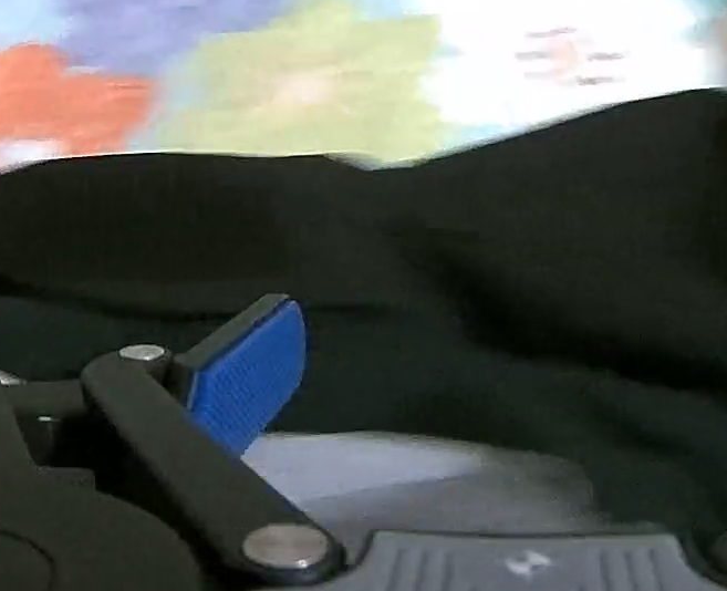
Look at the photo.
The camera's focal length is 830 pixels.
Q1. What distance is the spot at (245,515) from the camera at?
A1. 3 in

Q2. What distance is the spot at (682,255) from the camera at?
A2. 10 in

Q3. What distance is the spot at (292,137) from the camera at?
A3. 13 in

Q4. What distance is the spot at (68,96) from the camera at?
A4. 14 in

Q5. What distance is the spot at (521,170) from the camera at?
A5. 11 in

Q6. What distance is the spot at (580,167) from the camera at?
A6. 11 in

